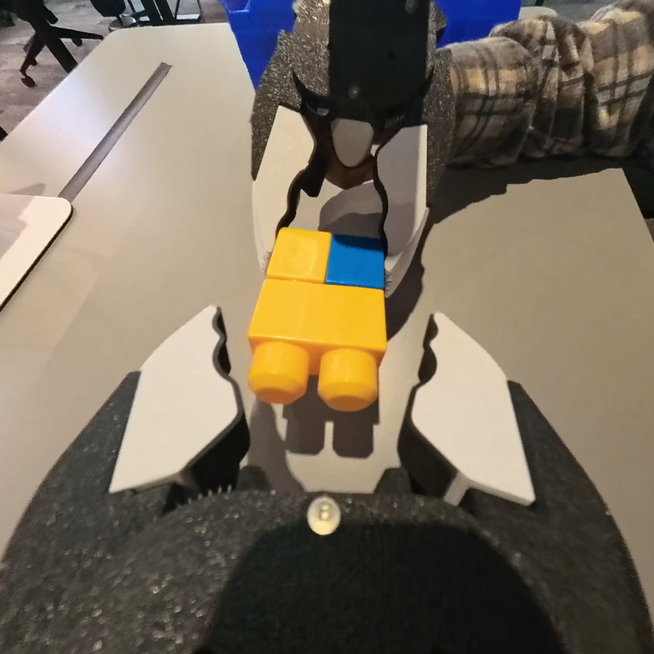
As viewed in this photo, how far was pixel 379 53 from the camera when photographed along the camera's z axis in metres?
0.14

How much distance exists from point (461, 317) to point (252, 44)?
1.182ft

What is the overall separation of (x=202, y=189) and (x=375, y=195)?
191 mm

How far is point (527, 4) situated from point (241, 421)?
10.721 ft

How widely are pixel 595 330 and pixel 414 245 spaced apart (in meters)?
0.16

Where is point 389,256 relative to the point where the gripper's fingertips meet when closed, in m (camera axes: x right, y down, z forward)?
(0.037, -0.031, 0.016)

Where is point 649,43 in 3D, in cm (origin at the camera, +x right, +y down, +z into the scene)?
(24.9, -21.9, 21.2)

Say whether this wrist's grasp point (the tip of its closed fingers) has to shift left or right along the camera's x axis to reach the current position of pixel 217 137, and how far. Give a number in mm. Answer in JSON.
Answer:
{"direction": "left", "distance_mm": 137}

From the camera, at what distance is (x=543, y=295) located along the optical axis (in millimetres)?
219

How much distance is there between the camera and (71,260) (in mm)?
277

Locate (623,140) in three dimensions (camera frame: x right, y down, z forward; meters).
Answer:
(0.273, -0.171, 0.252)

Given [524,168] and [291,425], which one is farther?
[524,168]

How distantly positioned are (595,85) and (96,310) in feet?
1.53

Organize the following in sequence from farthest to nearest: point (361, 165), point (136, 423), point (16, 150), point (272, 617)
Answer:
1. point (16, 150)
2. point (361, 165)
3. point (136, 423)
4. point (272, 617)

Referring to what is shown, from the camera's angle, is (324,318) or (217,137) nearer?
(324,318)

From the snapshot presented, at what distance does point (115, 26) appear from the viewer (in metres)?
2.38

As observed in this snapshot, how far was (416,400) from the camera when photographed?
0.08 meters

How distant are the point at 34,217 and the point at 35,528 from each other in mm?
403

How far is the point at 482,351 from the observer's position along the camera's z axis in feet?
0.32

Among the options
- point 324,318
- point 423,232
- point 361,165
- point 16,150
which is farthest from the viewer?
point 16,150

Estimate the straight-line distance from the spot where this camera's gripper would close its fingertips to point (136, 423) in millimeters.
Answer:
95

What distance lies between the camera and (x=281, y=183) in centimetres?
15.8

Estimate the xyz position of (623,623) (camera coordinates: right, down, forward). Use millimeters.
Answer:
(45, 45, 42)

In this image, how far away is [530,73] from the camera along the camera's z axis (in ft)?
0.70

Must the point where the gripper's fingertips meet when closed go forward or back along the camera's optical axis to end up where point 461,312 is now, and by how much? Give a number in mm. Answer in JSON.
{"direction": "forward", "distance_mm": 75}

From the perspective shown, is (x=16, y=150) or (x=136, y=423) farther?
(x=16, y=150)

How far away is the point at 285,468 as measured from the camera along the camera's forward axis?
18.1 centimetres
